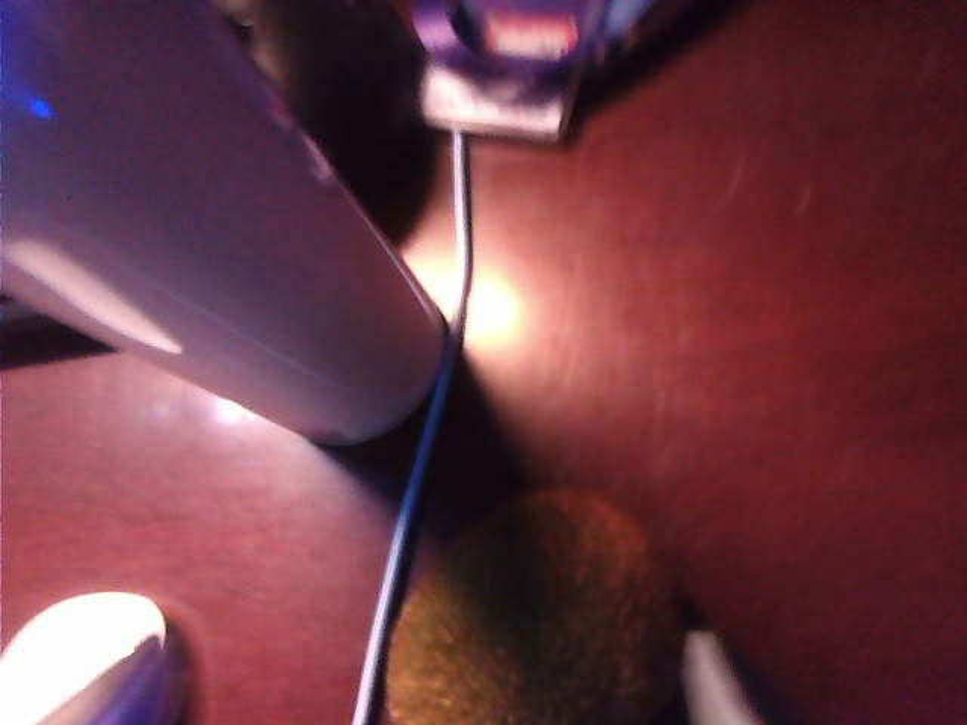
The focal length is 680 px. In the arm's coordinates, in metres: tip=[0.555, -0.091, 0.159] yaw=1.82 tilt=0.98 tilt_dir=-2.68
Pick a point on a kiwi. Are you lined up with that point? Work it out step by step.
Kiwi: pixel (529, 612)
Where the gripper would land, going straight down: (526, 655)
Error right in the picture ≈ 0.000 m
Error up in the picture ≈ 0.008 m
Picture right, in the arm's axes = (cos(yaw), sin(yaw)) = (cos(1.82), sin(1.82)) = (-0.247, 0.969)
Picture up, in the arm's axes = (-sin(yaw), cos(yaw)) = (-0.969, -0.247)
Move = error right × picture right + error up × picture up = 0.000 × (-0.247, 0.969) + 0.008 × (-0.969, -0.247) = (-0.008, -0.002) m
Goal = tip + move = (0.555, -0.091) + (-0.008, -0.002) = (0.547, -0.093) m
Length of the move = √((-0.008)² + (-0.002)²) = 0.008 m
Lined up (within 0.02 m)? 0.008 < 0.02, so yes
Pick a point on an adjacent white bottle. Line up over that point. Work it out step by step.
Adjacent white bottle: pixel (198, 228)
Where the gripper would land, going straight down: (526, 655)
Error right in the picture ≈ -0.044 m
Error up in the picture ≈ 0.067 m
Picture right, in the arm's axes = (cos(yaw), sin(yaw)) = (cos(1.82), sin(1.82)) = (-0.247, 0.969)
Picture up, in the arm's axes = (-sin(yaw), cos(yaw)) = (-0.969, -0.247)
Move = error right × picture right + error up × picture up = -0.044 × (-0.247, 0.969) + 0.067 × (-0.969, -0.247) = (-0.054, -0.059) m
Goal = tip + move = (0.555, -0.091) + (-0.054, -0.059) = (0.501, -0.150) m
Length of the move = √((-0.054)² + (-0.059)²) = 0.080 m
Lined up to begin with (within 0.02 m)? 0.080 ≥ 0.02, so no
